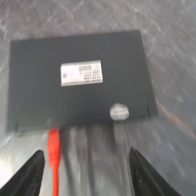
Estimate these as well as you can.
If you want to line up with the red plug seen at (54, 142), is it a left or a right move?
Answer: left
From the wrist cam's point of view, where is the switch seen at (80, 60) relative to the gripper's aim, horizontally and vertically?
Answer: left 5 millimeters, then up 47 millimeters
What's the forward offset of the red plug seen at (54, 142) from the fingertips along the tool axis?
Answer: about 33 millimeters
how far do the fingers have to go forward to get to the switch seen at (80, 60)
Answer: about 83 millimeters
